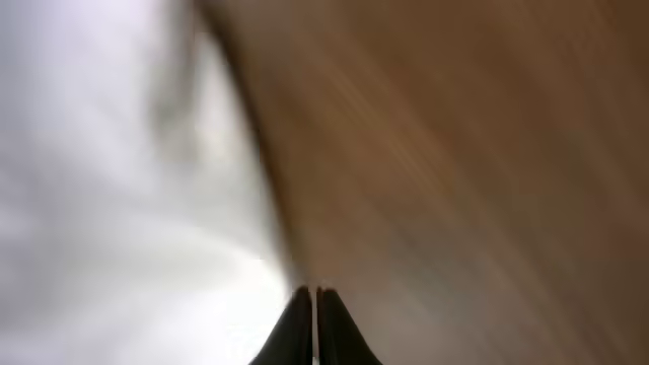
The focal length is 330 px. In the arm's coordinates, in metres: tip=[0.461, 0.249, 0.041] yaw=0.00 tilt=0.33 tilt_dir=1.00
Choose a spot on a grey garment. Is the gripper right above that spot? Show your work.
Grey garment: pixel (145, 278)
Where the gripper would land: (301, 244)
Offset right in the image ≈ -0.065 m
Offset up in the image ≈ -0.012 m
Image right, in the arm's axes = (cos(yaw), sin(yaw)) = (cos(0.00), sin(0.00)) = (1.000, 0.000)
Image up, in the arm's axes = (-sin(yaw), cos(yaw)) = (0.000, 1.000)
Move = offset right × image right + offset up × image up = -0.065 × (1.000, 0.000) + (-0.012) × (0.000, 1.000) = (-0.065, -0.012) m
Goal = tip + move = (0.461, 0.249) + (-0.065, -0.012) = (0.396, 0.237) m
Distance to move = √((-0.065)² + (-0.012)²) = 0.066 m
Lined up (within 0.02 m)? 0.066 ≥ 0.02, so no
